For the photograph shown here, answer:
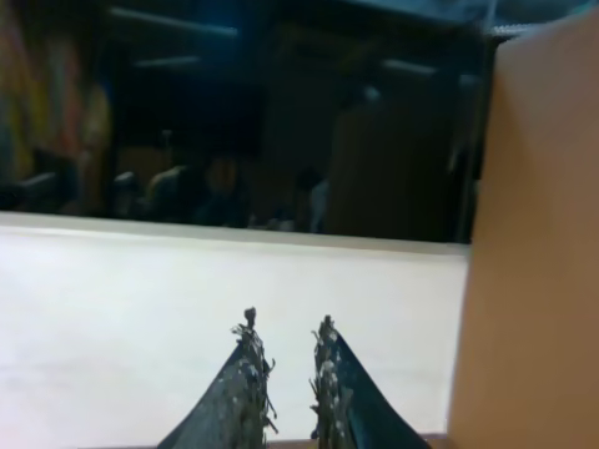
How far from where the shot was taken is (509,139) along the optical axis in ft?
2.30

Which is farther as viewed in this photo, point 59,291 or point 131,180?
point 131,180

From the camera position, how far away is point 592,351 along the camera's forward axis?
58.0 centimetres

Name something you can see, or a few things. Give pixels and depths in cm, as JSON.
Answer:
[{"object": "tan panel", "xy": [587, 225], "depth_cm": 58.8}]

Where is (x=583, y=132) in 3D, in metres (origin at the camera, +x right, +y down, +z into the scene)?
(0.406, -0.131, 0.590)

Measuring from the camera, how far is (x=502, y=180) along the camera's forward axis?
718 mm

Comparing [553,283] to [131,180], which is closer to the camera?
[553,283]

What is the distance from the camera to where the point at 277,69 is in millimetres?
747

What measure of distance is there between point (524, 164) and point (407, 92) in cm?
26.5

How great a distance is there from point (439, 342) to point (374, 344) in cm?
14.2

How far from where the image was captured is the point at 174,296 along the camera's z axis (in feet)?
2.18

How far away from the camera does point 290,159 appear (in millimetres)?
770

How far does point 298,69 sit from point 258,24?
10.6 cm

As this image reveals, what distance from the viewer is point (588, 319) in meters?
0.59

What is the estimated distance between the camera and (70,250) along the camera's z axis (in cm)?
61.4

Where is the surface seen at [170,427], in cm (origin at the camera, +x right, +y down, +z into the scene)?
(-22.2, 34.9, 68.5)

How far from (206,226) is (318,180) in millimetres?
232

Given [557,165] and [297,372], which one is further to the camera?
[297,372]
